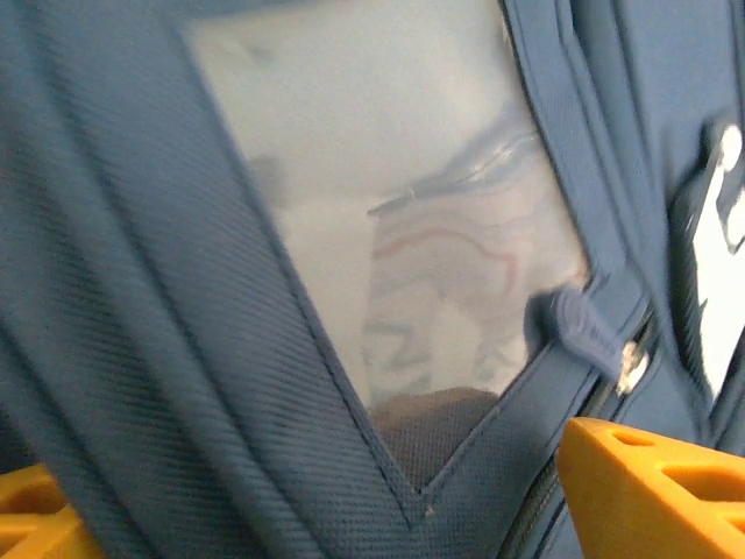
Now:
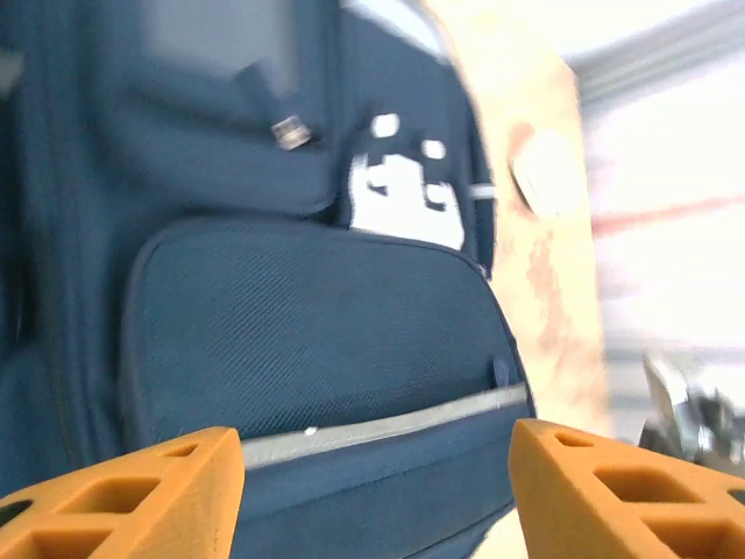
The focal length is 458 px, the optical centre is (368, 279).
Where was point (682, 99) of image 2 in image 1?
out of view
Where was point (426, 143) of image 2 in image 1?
[733, 211]
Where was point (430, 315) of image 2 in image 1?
out of view
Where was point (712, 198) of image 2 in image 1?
out of view
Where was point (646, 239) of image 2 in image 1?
out of view
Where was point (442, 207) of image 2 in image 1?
out of view
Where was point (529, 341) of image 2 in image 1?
out of view
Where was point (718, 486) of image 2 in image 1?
on the gripper
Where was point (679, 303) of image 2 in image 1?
out of view
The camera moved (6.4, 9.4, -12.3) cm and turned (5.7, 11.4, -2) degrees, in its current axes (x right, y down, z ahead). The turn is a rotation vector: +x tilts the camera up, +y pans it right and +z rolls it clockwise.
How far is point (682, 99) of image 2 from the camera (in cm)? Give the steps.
Same point in image 1: out of view, so can't triangulate
Depth by eye ~ 71.8 cm
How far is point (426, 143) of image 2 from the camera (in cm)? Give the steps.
Same point in image 1: (733, 211)
Lens distortion: small
Corrected for the turn = (733, 211) rotated by (-5.7, -11.4, 2) degrees = (602, 272)
Parallax in x = 602 - 426 = 176 px
Pixels from centre = 602 - 368 = 234 px
Depth = (focal length * move right - pixels from centre * move ahead) / parallax = (458 * 6.4 - 234 * (-12.3)) / 176 = (2931.2 - (-2878.2)) / 176 = 5809.4 / 176 = 33.0 cm
